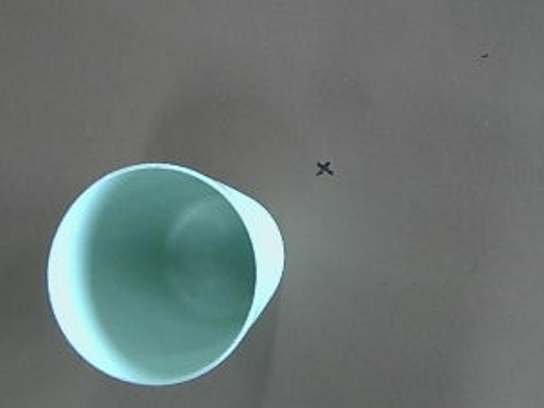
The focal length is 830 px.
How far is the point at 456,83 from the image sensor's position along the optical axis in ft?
1.148

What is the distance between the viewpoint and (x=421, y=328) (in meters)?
0.355

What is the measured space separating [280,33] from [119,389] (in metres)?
0.175

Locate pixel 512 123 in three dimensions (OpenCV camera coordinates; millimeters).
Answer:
(102, -34, 345)

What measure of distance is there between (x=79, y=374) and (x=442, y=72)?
21.2cm

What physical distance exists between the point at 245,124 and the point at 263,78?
2.2 cm

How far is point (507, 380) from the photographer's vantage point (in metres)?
0.347

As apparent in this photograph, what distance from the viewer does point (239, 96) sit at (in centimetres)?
37.3

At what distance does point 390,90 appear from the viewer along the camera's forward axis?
0.357 meters

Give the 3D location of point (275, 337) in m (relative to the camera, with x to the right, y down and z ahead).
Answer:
(0.002, 0.058, 0.370)

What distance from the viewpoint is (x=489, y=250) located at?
1.141 feet

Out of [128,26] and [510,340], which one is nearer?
[510,340]

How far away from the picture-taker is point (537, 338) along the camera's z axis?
34.4 centimetres

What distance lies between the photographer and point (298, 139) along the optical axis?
36.7cm

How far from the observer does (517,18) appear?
1.126 ft

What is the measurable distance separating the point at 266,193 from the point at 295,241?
0.025 metres

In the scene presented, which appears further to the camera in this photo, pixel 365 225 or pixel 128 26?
pixel 128 26

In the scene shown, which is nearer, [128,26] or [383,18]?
[383,18]

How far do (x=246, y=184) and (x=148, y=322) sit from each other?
7.4 centimetres

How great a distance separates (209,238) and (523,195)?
0.138 metres

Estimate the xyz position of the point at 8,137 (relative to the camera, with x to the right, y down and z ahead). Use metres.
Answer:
(-0.123, -0.032, 0.400)
